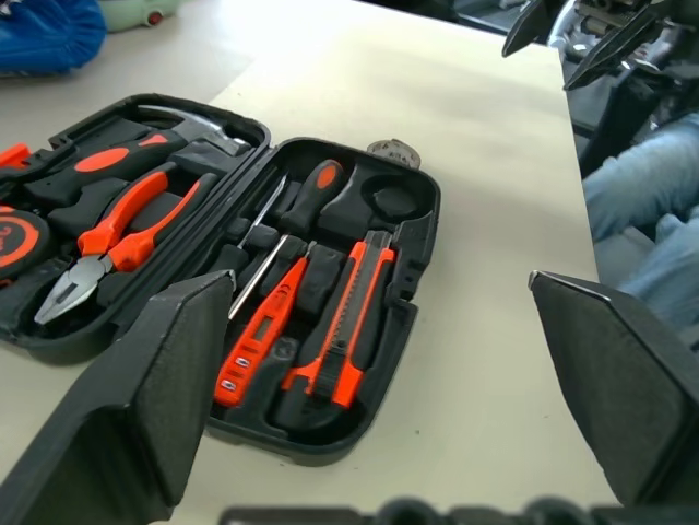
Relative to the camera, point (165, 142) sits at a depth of 0.334 m.
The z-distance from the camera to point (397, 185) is 0.356 m.
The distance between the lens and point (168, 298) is 0.077 m.
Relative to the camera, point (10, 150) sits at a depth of 0.311 m.
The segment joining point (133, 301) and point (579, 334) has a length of 0.222 m.
